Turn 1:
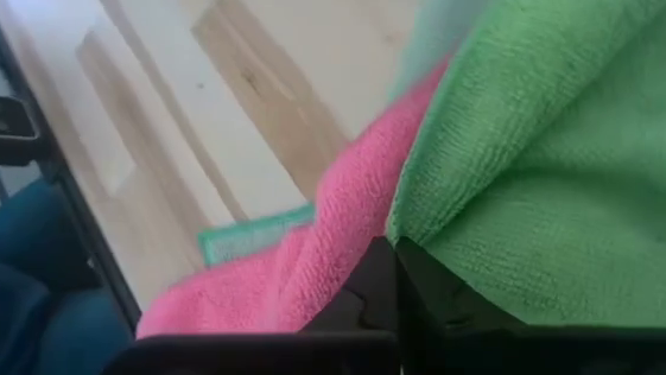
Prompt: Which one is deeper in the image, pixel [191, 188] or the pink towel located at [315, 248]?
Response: Pixel [191, 188]

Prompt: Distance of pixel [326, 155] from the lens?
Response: 7.8 inches

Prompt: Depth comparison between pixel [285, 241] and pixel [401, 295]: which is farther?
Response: Pixel [285, 241]

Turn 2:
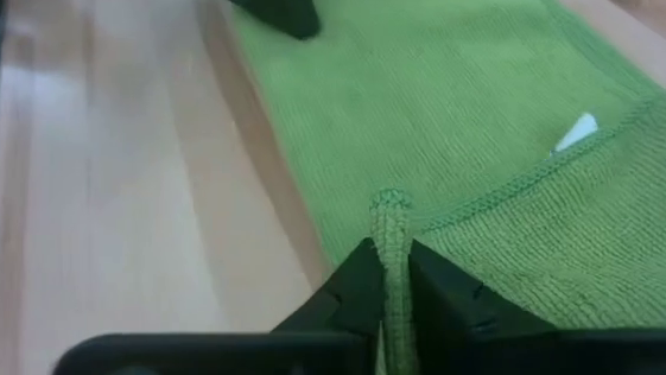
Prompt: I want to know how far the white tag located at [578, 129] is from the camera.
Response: 5.5 inches

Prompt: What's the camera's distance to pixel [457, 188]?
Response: 5.4 inches

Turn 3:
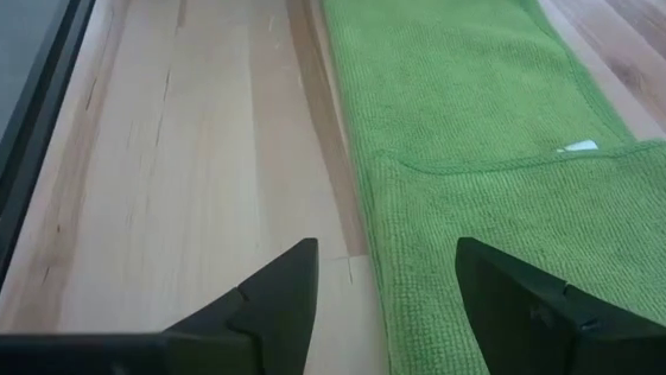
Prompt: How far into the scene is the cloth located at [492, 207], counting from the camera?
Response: 6.7 inches

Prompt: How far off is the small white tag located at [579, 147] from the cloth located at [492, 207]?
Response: 2.6 inches

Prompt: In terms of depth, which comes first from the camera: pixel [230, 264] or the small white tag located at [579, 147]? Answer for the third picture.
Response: Pixel [230, 264]

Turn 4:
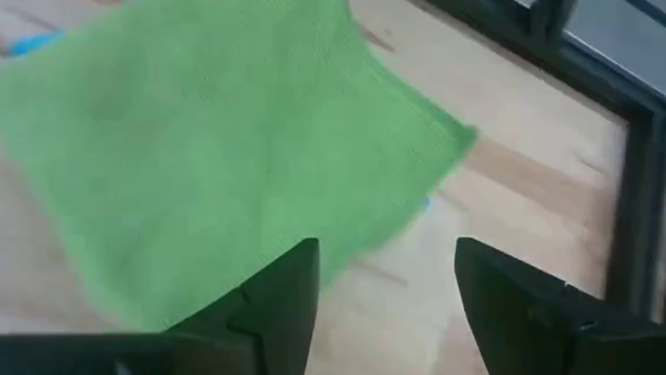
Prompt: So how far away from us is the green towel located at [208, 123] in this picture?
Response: 7.8 inches

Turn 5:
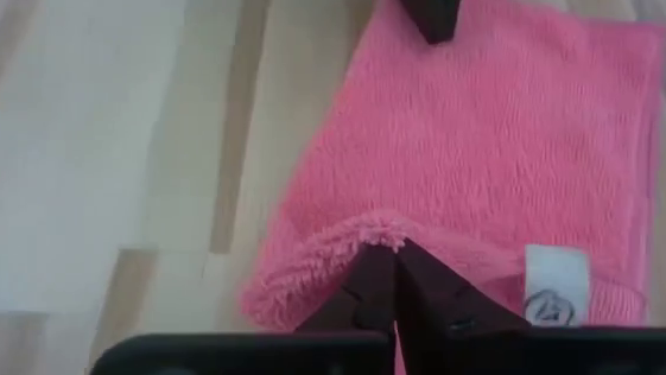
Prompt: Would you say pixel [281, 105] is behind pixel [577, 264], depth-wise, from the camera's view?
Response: Yep

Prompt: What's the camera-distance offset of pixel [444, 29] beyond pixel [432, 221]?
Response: 1.1 inches

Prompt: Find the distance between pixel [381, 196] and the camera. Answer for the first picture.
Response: 5.3 inches

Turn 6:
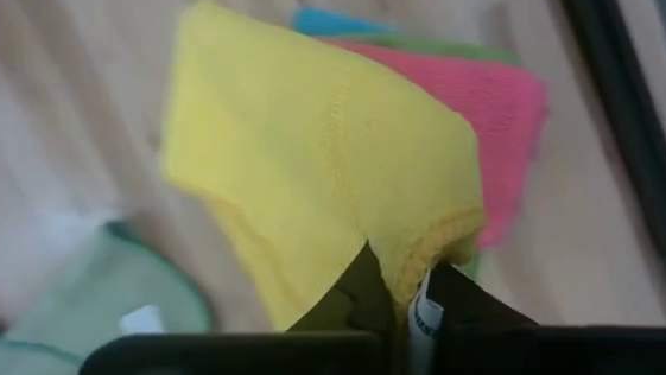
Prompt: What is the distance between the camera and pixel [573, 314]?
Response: 10.2 inches

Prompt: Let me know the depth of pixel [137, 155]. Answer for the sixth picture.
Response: 12.6 inches

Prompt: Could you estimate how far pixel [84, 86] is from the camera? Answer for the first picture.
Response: 11.3 inches

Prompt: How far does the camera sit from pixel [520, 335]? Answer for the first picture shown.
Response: 1.5 inches

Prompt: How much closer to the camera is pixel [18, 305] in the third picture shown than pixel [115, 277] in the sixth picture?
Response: 7.3 inches

